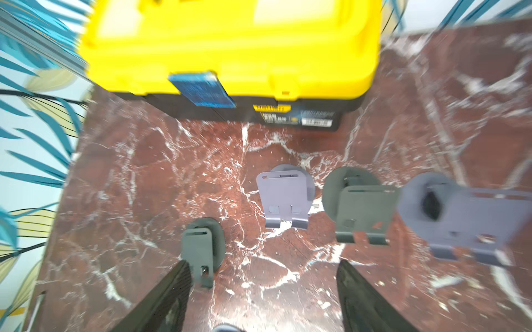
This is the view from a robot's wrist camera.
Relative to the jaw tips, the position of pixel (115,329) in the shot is lower.
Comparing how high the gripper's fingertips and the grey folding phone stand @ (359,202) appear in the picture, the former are lower.
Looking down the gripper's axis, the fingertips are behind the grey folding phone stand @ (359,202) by 4.1 in.
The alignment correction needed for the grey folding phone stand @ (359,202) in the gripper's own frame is 4.2 in to the right and 1.6 in down.
